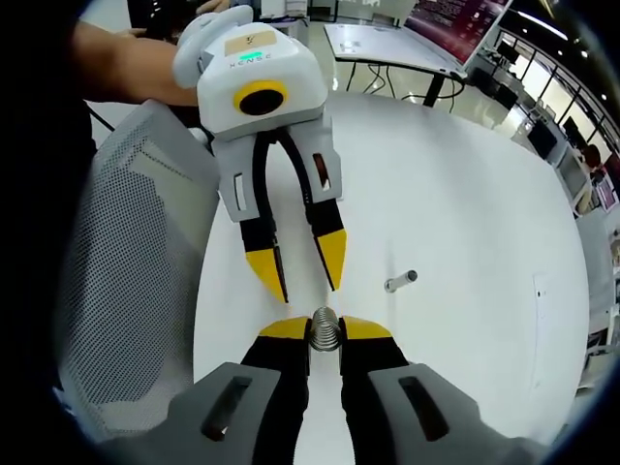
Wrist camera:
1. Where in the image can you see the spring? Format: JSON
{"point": [325, 330]}
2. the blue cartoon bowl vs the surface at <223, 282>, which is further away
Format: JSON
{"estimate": null}
